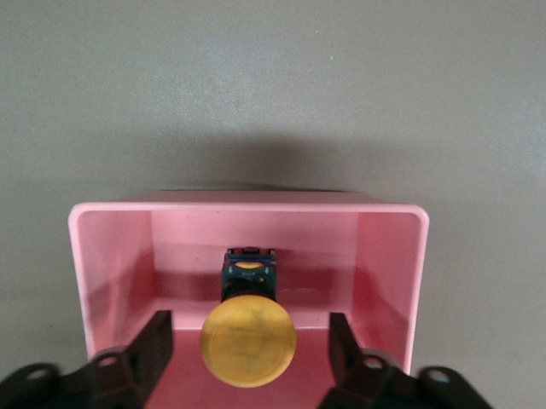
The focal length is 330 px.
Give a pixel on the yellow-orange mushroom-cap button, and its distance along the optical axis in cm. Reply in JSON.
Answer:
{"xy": [249, 342], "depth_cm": 13.0}

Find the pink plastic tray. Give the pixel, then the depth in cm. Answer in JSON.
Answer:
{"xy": [389, 255], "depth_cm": 16.7}

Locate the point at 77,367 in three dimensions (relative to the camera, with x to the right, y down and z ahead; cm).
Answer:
(-13.5, 11.0, 22.2)

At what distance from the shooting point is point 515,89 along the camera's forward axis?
19.6 centimetres

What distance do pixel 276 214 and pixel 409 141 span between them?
3.63 inches

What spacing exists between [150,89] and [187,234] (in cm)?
8.7

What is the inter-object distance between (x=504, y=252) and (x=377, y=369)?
0.544 feet

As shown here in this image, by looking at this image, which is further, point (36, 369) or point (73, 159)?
point (73, 159)

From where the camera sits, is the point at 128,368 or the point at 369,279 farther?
the point at 369,279

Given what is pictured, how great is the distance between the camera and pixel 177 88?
0.614 feet

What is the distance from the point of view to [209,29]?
182 mm

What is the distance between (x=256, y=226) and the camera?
0.203 m

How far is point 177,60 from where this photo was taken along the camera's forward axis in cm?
18.4

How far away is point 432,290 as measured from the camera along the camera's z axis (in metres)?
0.222

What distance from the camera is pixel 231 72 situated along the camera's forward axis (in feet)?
0.612

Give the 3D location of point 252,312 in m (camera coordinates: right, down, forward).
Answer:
(-0.009, 0.042, 0.131)

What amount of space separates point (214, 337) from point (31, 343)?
6.59 inches

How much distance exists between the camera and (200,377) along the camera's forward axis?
0.181m

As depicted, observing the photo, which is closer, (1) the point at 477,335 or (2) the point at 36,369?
(2) the point at 36,369
